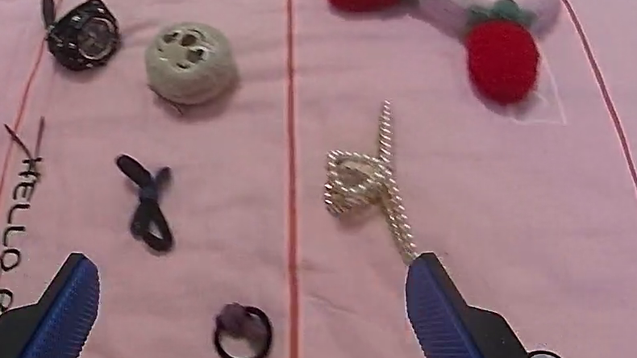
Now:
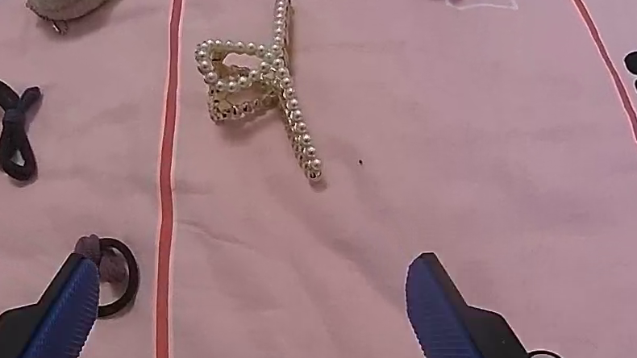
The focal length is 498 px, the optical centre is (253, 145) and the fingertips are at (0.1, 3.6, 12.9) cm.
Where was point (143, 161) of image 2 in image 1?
[270, 241]
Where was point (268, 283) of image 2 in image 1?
[375, 342]
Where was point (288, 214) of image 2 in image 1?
[389, 290]
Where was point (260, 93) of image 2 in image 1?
[369, 194]
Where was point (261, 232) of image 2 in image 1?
[369, 303]
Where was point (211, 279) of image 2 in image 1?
[330, 338]
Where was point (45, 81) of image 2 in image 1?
[173, 161]
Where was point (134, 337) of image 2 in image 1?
out of view
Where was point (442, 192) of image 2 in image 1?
[504, 276]
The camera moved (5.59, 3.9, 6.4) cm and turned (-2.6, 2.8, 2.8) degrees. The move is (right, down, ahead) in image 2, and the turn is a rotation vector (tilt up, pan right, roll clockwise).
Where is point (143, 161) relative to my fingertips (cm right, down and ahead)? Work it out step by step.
Same point in image 1: (270, 241)
Lens distortion: small
With the camera's turn undone = (270, 241) rotated by (2.6, -2.8, -2.8) degrees = (250, 217)
Shift in x = 250 - 143 = 107 px
Pixels from centre = 250 - 253 = -3 px
Depth = (focal length × move right - pixels from centre × move ahead) / shift = (498 × 5.59 - (-3) × 6.4) / 107 = (2783.82 - (-19.2)) / 107 = 2803.02 / 107 = 26.2 cm
Right of the camera = (x - centre x) × depth / focal length = (143 - 253) × 26.2 / 498 = -5.8 cm
Down from the camera = (y - centre y) × depth / focal length = (161 - 145) × 26.2 / 498 = 0.8 cm
Offset = (right, down, depth) - fingertips = (-5.8, 0.8, 26.2) - (0.1, 3.6, 12.9) = (-5.9, -2.8, 13.3) cm
Would closing now pinch that exact spot? no
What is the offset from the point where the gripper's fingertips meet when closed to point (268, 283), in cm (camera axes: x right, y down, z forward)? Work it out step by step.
Same point in image 1: (375, 342)
Lens distortion: too large to triangulate
Estimated depth ≈ 20.8 cm
Right of the camera ≈ 0.7 cm
Down from the camera ≈ 5.9 cm
Offset = (right, down, depth) - fingertips = (0.7, 5.9, 20.8) - (0.1, 3.6, 12.9) = (0.6, 2.3, 7.9) cm
Would closing now pinch that exact spot? no
